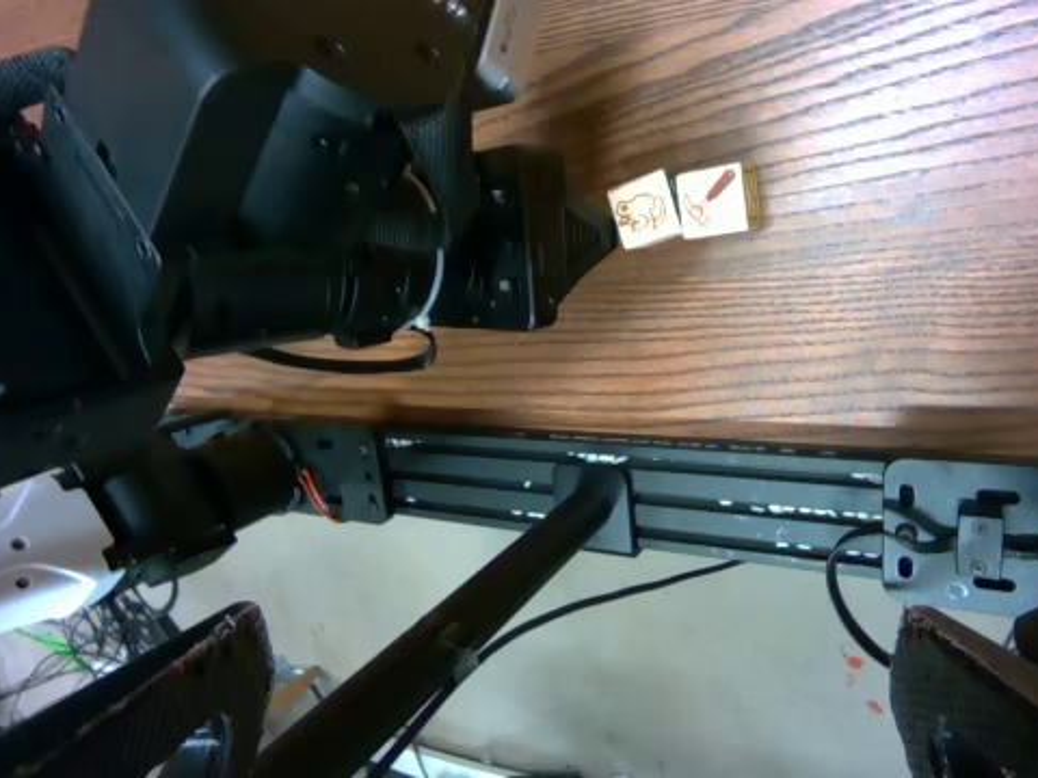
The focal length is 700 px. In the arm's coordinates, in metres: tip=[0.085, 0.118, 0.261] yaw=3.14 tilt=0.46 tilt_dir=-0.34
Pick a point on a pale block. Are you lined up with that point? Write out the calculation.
Pale block: pixel (643, 204)
Where the gripper would land: (824, 316)
Offset right in the image: about -0.082 m
Offset up in the image: about 0.051 m
Image right, in the arm's axes = (cos(yaw), sin(yaw)) = (cos(3.14), sin(3.14)) = (-1.000, 0.002)
Image up, in the arm's axes = (-sin(yaw), cos(yaw)) = (-0.002, -1.000)
Move = offset right * image right + offset up * image up = -0.082 * (-1.000, 0.002) + 0.051 * (-0.002, -1.000) = (0.082, -0.051) m
Target = tip + move = (0.085, 0.118) + (0.082, -0.051) = (0.167, 0.067) m
Length of the move = sqrt(0.082^2 + (-0.051)^2) = 0.097 m
Lined up (within 0.02 m)? 0.097 >= 0.02, so no
